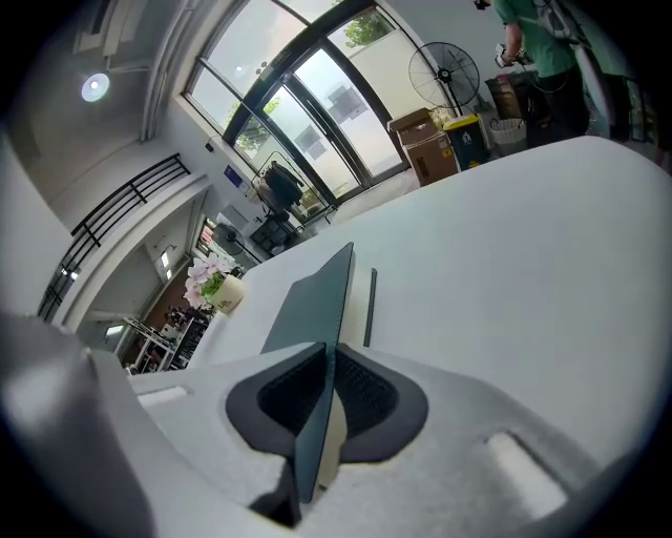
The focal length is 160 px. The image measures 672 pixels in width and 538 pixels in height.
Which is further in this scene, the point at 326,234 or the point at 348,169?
the point at 348,169

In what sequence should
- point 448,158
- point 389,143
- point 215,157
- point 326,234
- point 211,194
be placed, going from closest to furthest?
point 326,234 < point 448,158 < point 389,143 < point 215,157 < point 211,194

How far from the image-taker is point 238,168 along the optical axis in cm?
265.1

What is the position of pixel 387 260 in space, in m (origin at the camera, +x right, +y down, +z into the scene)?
(0.071, -0.007, 0.197)

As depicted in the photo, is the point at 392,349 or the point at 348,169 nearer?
the point at 392,349

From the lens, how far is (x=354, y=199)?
2786mm

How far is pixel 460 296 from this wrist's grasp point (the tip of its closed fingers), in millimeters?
119

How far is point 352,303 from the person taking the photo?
0.171 m

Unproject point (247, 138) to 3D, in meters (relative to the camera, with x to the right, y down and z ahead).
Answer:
(-1.669, -2.514, 2.428)

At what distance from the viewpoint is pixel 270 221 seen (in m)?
3.301

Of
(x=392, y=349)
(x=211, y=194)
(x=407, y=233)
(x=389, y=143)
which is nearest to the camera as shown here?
(x=392, y=349)

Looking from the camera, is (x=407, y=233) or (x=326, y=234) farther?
(x=326, y=234)

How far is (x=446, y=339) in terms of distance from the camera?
10.0 cm

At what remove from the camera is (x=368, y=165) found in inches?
94.47

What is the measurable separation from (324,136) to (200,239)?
20.728 ft

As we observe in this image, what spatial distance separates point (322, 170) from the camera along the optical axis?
2.677m

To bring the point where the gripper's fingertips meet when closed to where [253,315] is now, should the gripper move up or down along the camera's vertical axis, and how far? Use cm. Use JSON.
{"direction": "down", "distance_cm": 6.1}

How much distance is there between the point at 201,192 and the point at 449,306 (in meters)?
4.636

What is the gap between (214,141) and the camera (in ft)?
7.439

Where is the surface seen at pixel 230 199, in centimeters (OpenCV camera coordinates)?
(-243.3, -159.4, 329.3)

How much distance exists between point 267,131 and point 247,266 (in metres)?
3.549

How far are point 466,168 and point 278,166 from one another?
8.964 feet

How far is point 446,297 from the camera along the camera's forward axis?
120mm

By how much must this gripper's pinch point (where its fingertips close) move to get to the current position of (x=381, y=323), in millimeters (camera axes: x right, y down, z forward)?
(55, 3, 39)

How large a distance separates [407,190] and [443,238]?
2067 mm

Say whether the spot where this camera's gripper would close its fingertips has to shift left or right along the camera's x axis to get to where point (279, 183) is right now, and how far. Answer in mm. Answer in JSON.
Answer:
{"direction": "left", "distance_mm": 869}

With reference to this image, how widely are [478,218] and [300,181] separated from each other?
10.594 ft
